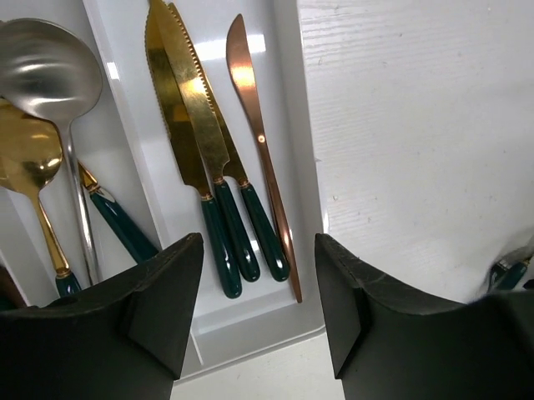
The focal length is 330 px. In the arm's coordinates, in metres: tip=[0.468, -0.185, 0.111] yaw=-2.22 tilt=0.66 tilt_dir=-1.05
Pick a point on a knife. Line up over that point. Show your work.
Knife: at (180, 127)
Where the gripper would land: (227, 197)
Gap right in the image ≈ -0.026 m
Gap up in the image ≈ 0.048 m
Image right, in the arm's axes = (cos(yaw), sin(yaw)) = (cos(-2.22), sin(-2.22)) = (-0.605, -0.797)
Image up, in the arm's axes = (-sin(yaw), cos(yaw)) = (0.797, -0.605)
Move = gap right · image right + gap up · image up = -0.026 · (-0.605, -0.797) + 0.048 · (0.797, -0.605) = (0.054, -0.008) m
Target = tip + move = (0.468, -0.185) + (0.054, -0.008) = (0.522, -0.193) m
Distance to move = √(0.054² + (-0.008)²) = 0.055 m
Lined up already (within 0.02 m)? 0.055 ≥ 0.02, so no
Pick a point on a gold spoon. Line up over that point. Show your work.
Gold spoon: at (30, 146)
Where the gripper would land: (227, 197)
Gap right in the image ≈ -0.107 m
Gap up in the image ≈ 0.040 m
Image right, in the arm's axes = (cos(yaw), sin(yaw)) = (cos(-2.22), sin(-2.22)) = (-0.605, -0.797)
Image up, in the arm's axes = (-sin(yaw), cos(yaw)) = (0.797, -0.605)
Move = gap right · image right + gap up · image up = -0.107 · (-0.605, -0.797) + 0.040 · (0.797, -0.605) = (0.097, 0.061) m
Target = tip + move = (0.468, -0.185) + (0.097, 0.061) = (0.565, -0.124) m
Distance to move = √(0.097² + 0.061²) = 0.115 m
Lined up already (within 0.02 m)? 0.115 ≥ 0.02, so no
